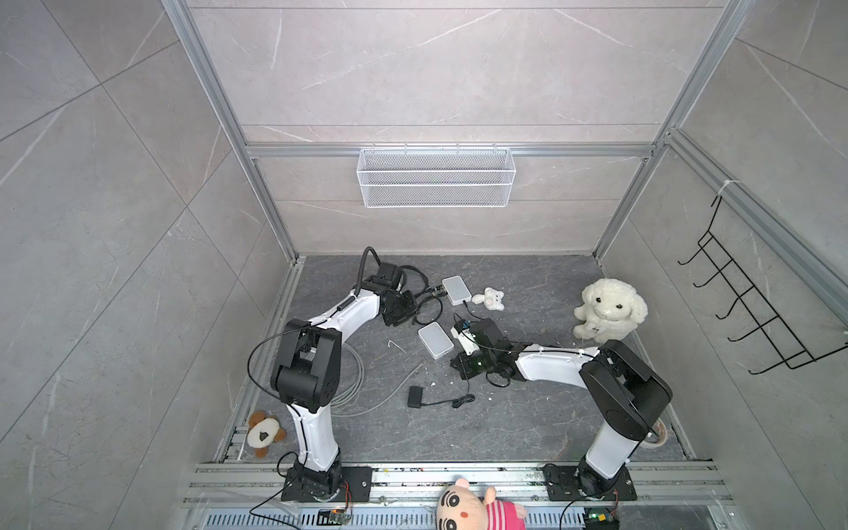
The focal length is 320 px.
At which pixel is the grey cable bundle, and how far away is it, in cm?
(362, 374), 91.0 cm
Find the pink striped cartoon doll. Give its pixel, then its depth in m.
(460, 506), 0.657 m
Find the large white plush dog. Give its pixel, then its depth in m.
(610, 312), 0.870 m
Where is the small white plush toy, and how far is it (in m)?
(491, 298), 1.054 m
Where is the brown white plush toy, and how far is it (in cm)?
(265, 431), 79.6 cm
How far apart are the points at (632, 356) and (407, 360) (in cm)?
59.9
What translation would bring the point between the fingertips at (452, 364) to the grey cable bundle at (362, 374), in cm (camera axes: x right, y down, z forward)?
-25.7, 2.5, -1.8
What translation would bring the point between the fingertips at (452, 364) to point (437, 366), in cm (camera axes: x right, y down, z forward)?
-4.6, 1.1, 1.8
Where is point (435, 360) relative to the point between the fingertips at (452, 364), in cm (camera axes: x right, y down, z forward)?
-4.9, -0.4, 2.7
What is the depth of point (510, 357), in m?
0.69
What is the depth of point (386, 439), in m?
0.82
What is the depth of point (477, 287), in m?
1.14
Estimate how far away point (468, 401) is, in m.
0.86
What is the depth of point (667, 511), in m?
0.72
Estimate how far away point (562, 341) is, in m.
1.00
